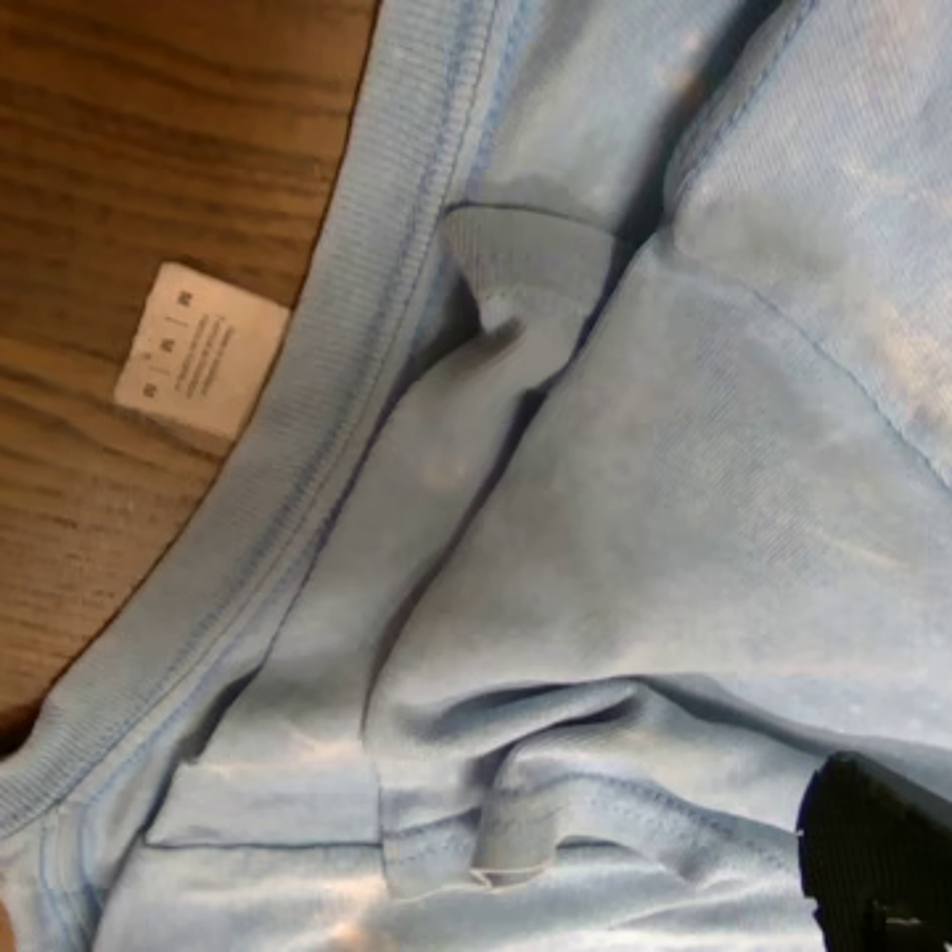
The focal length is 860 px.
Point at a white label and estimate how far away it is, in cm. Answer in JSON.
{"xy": [207, 339], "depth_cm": 14.6}
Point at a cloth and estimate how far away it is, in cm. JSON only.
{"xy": [720, 490], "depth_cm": 14.4}
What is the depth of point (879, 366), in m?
0.14
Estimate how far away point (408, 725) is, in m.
0.17
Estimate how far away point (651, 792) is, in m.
0.18
